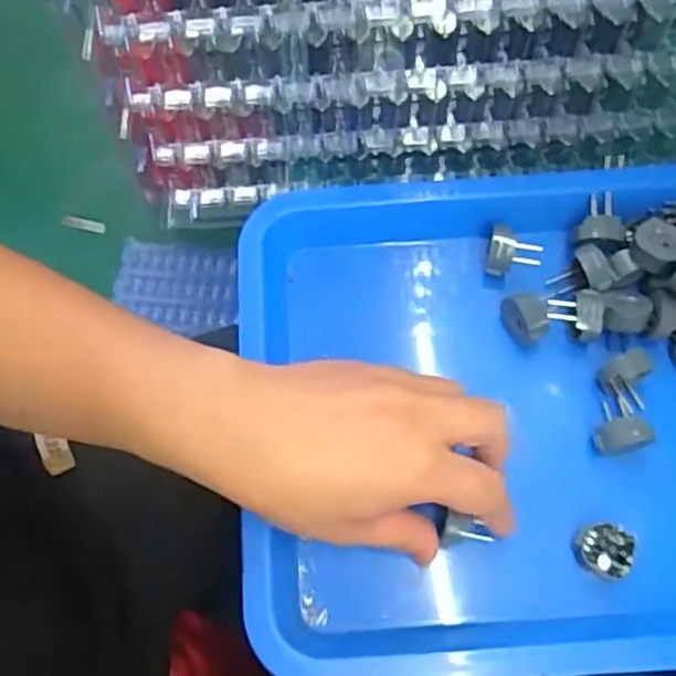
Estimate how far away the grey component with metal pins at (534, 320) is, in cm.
39.8
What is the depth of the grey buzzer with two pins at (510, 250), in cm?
41.0
